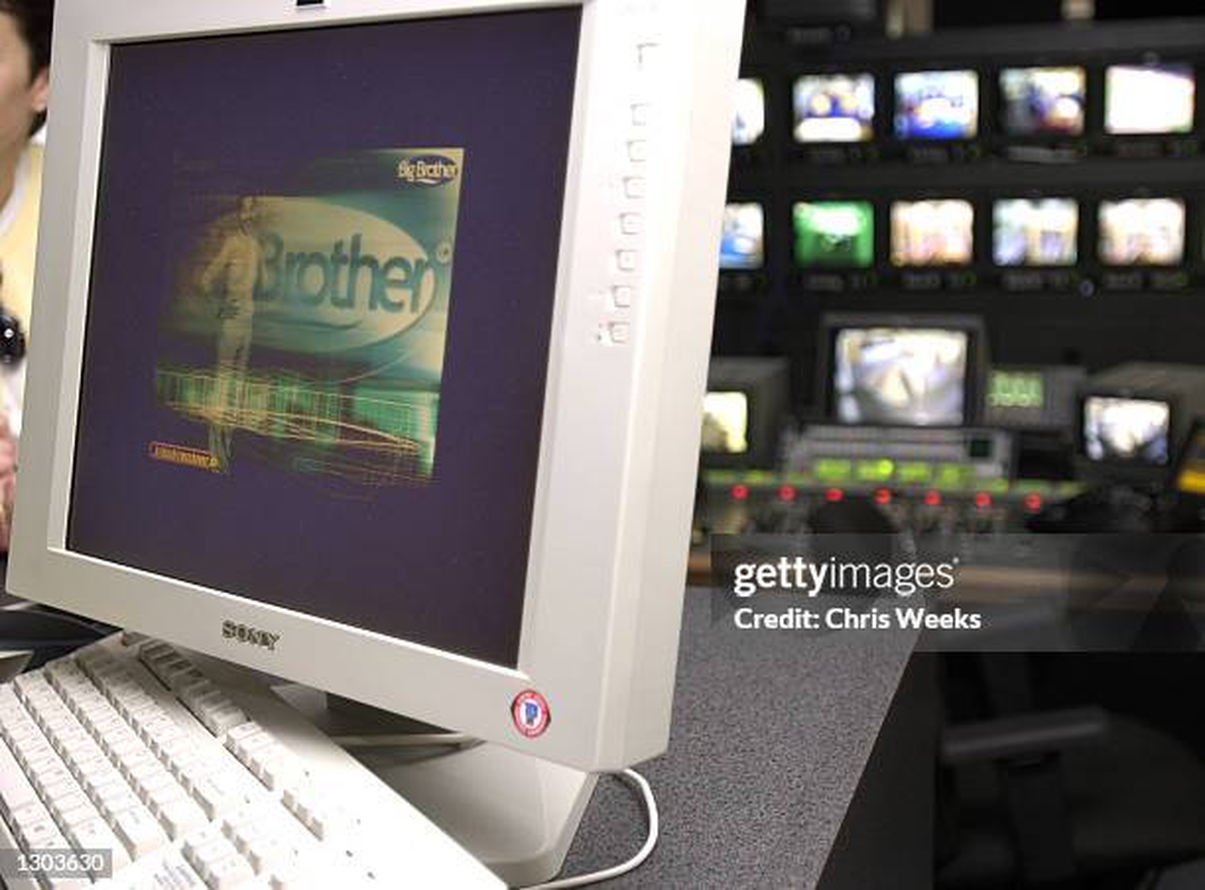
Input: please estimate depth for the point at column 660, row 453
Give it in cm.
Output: Around 77.7 cm.
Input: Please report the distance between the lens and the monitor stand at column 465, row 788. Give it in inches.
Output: Around 34.8 in.
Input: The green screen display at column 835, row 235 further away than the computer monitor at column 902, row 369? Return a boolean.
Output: True
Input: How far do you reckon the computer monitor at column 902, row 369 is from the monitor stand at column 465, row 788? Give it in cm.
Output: Roughly 247.4 cm.
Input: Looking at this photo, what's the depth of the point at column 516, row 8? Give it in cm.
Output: About 81.3 cm from the camera.
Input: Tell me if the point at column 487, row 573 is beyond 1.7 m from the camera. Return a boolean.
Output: False
